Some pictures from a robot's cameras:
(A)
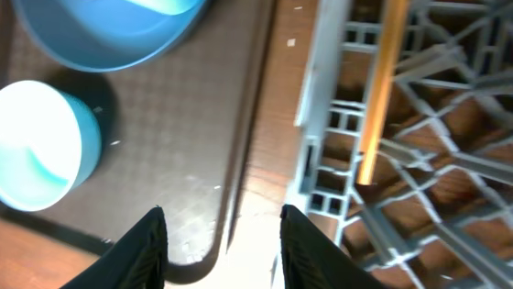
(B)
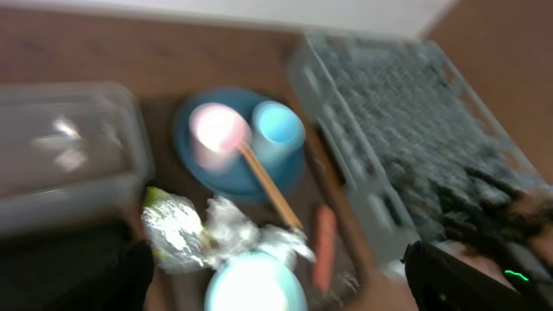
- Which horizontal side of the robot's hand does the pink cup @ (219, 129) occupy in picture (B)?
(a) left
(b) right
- a
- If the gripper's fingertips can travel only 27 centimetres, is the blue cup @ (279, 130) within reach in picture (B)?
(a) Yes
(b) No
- b
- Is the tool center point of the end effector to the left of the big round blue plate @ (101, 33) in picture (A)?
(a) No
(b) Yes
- a
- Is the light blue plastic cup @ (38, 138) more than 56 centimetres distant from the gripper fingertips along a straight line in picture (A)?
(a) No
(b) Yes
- a
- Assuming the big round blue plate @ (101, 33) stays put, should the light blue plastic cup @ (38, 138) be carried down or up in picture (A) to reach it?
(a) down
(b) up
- b
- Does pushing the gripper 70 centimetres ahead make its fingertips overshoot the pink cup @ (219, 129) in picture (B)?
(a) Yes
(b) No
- a
